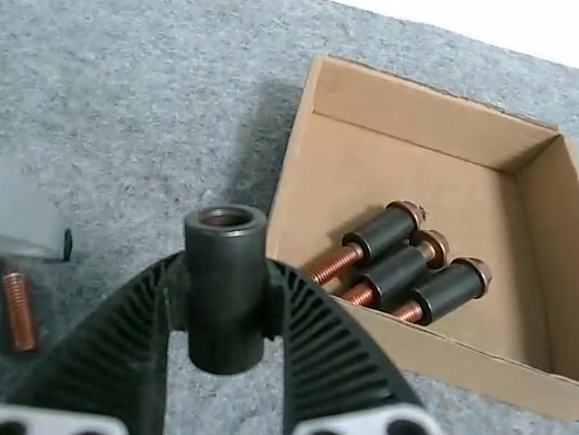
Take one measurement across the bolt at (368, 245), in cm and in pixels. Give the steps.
Real size ≈ 1.4 cm
Edges: (358, 230), (375, 255)
Apparent size = √((375 - 358)² + (255 - 230)²) = 30 px
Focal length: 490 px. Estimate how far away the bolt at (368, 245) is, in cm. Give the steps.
Depth = focal length · real size / apparent size = 490 · 1.4 / 30 = 22.9 cm
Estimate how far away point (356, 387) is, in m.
0.082
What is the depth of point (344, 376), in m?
0.085
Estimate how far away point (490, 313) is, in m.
0.238
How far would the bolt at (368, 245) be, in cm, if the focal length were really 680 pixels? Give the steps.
Depth = focal length · real size / apparent size = 680 · 1.4 / 30 = 31.7 cm
